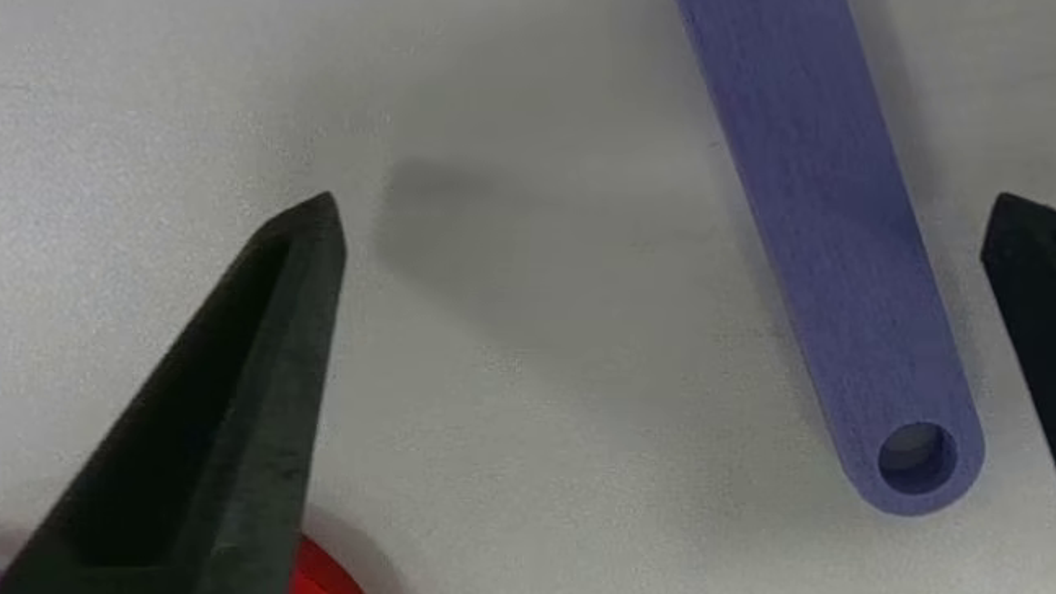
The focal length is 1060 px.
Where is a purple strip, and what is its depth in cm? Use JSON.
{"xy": [811, 185], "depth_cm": 12.6}
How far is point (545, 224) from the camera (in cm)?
13.3
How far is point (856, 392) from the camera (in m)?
0.132
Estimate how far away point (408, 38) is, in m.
0.127
